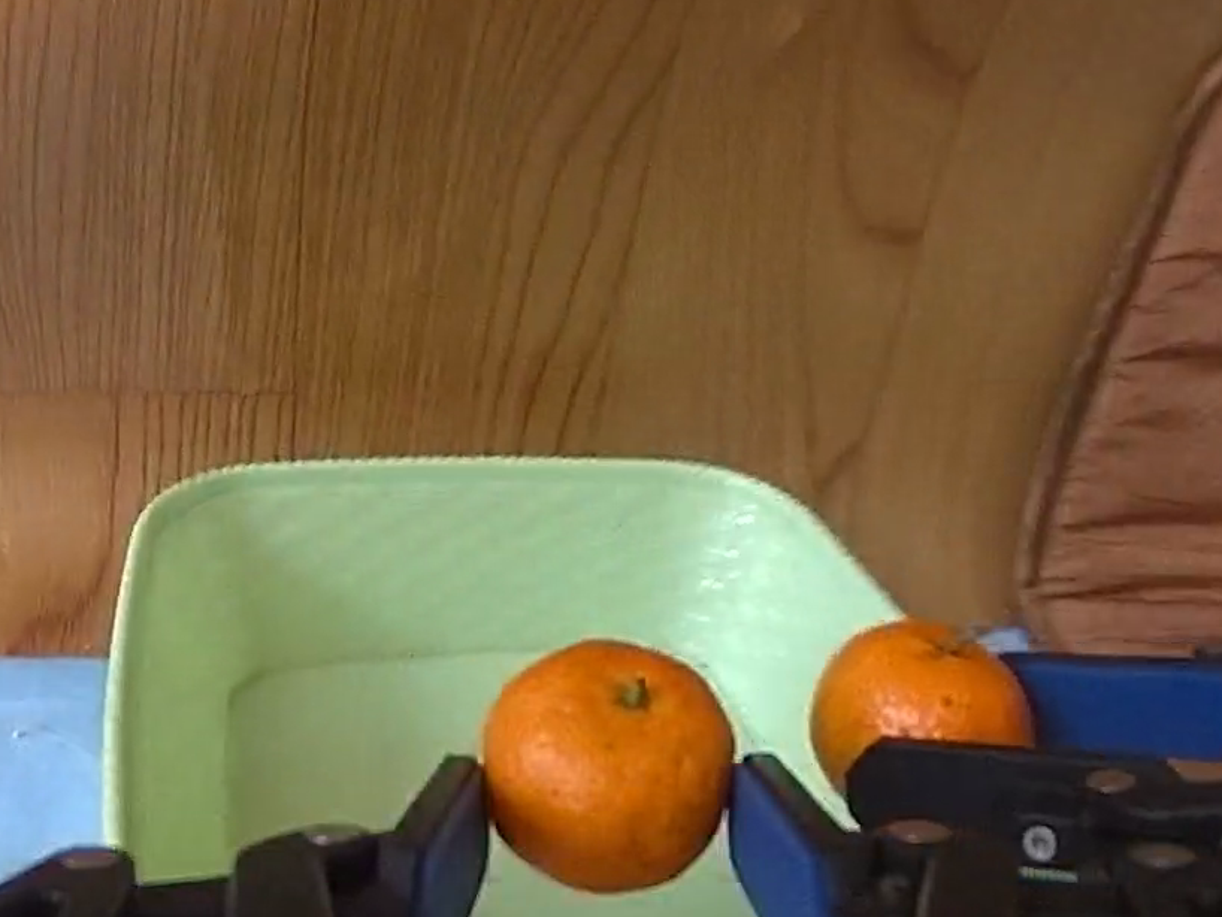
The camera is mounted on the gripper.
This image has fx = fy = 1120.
Along the viewing direction, how far away is the light green tray at column 318, row 626? A rough figure will do.
Around 27 cm.
Judging by the image, how wide do you think the orange at column 610, row 740 is? A rough figure will do.
I'd estimate 3 cm.
